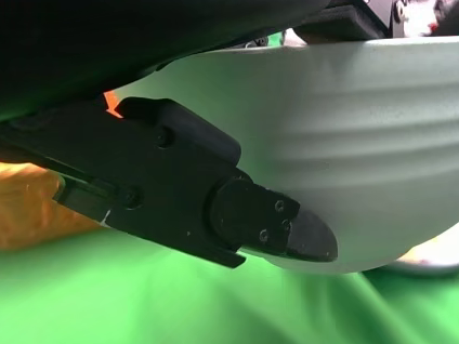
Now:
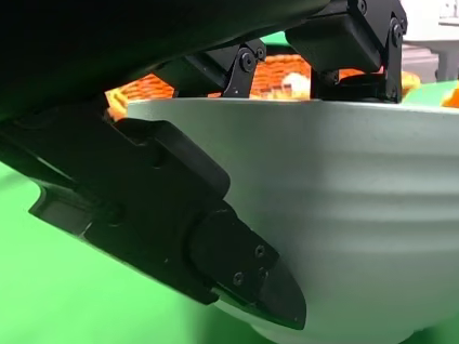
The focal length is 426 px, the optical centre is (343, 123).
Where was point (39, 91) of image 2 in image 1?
on the gripper
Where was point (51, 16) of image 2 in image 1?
on the gripper
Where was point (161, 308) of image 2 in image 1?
out of view
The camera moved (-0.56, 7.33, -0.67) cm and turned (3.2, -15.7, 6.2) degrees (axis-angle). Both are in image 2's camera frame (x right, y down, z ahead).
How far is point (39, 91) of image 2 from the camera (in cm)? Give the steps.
Same point in image 1: it moves with the camera, so can't triangulate
Estimated depth ≈ 6.5 cm
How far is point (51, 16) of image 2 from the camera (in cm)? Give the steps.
Same point in image 1: it moves with the camera, so can't triangulate
Estimated depth ≈ 6.1 cm
